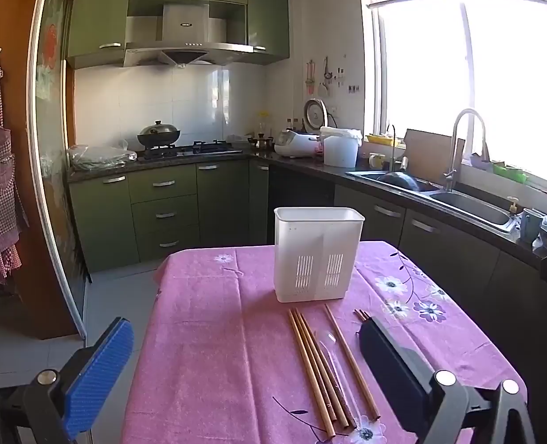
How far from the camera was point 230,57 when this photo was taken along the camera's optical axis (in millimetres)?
1925

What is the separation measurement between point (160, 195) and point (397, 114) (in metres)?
1.685

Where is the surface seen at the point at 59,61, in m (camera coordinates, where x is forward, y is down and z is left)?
(1.116, -1.093, 1.324)

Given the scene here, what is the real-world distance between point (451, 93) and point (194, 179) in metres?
1.759

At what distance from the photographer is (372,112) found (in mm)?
1699

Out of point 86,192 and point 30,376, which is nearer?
point 30,376

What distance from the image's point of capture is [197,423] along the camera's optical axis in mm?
236

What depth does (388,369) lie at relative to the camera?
0.270 feet

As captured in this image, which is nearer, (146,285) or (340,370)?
(340,370)

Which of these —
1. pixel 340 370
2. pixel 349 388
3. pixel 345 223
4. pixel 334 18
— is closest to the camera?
pixel 349 388

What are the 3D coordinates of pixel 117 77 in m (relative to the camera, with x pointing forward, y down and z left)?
(1.708, -1.205, 1.203)

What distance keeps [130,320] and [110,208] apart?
73.9 centimetres

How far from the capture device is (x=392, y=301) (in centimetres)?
47.7

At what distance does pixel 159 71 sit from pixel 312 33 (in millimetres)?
1289

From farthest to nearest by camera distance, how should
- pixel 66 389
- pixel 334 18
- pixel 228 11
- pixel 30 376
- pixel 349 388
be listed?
pixel 228 11 > pixel 334 18 > pixel 30 376 > pixel 349 388 > pixel 66 389

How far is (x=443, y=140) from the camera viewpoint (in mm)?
1232

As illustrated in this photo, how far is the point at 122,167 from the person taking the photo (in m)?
1.515

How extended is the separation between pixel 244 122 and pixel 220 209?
95.7 cm

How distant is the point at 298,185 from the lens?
1518mm

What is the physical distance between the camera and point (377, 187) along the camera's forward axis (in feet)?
3.465

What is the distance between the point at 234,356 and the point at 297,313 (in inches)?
5.36

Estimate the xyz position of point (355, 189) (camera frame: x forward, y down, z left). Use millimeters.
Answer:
(1160, -146, -360)

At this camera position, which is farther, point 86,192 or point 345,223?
point 86,192
